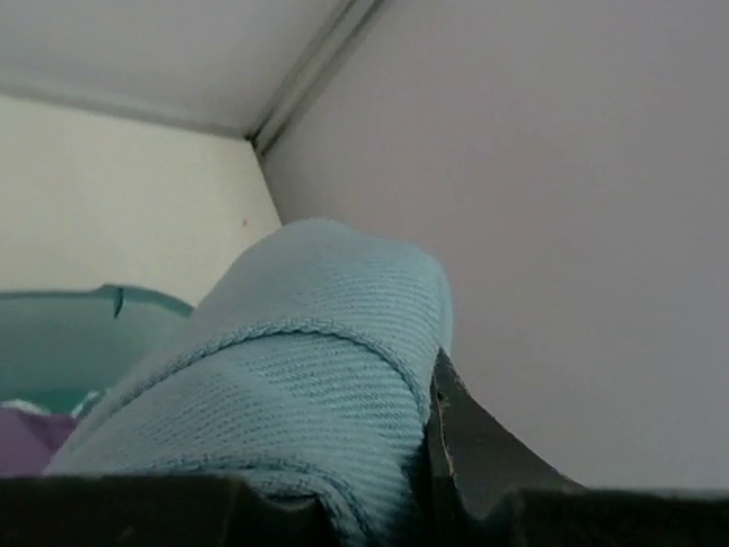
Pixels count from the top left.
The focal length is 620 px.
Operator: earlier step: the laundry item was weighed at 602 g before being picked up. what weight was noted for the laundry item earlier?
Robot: 602 g
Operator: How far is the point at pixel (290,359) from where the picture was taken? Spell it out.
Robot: ten centimetres
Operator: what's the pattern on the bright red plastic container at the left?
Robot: the plastic container at the left is teal, not red, and no pattern shows on it.
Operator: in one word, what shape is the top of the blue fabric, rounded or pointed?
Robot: rounded
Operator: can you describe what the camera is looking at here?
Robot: a light blue ribbed fabric item with stitched seams is bunched up in front of the camera, right by the dark gripper. behind it on the left there's a teal plastic container with something purple near it. the background is plain pale surfaces that meet in a corner.
